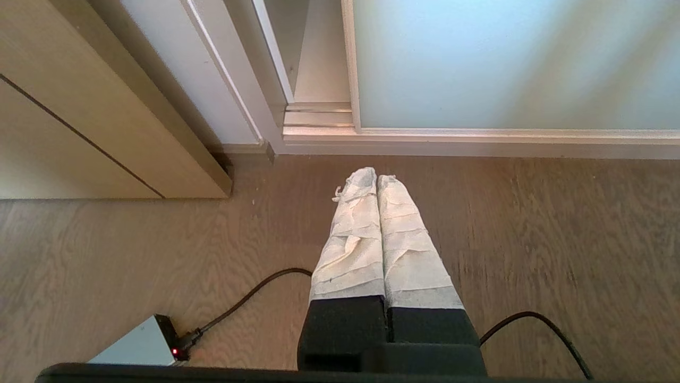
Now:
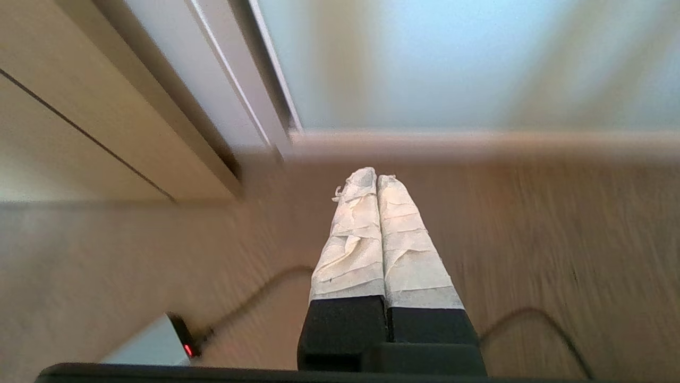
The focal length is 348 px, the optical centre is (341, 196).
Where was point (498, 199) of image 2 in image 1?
[495, 200]
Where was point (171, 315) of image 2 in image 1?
[158, 316]
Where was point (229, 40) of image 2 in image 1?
[220, 31]
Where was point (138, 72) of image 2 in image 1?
[124, 61]
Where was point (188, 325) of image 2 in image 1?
[176, 327]
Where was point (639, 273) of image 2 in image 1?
[638, 276]
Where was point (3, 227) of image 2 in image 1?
out of view
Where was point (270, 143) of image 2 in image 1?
[263, 141]
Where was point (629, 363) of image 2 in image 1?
[628, 367]
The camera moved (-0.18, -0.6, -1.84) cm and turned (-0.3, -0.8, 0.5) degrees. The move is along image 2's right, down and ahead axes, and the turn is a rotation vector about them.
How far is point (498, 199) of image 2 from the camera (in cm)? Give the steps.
Match in image 1: (495, 200)
Lens distortion: small
Without the rotation = (495, 200) rotated by (0.3, 0.8, -0.5) degrees = (501, 197)
Disparity in x = 501 - 498 = 3 px, too small to triangulate
Estimated depth ~ 78.4 cm
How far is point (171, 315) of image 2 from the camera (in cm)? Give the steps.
Match in image 1: (158, 316)
Lens distortion: small
Without the rotation = (158, 316) rotated by (0.3, 0.8, -0.5) degrees = (166, 315)
Disparity in x = 166 - 171 = -5 px, too small to triangulate
Estimated depth ~ 69.7 cm
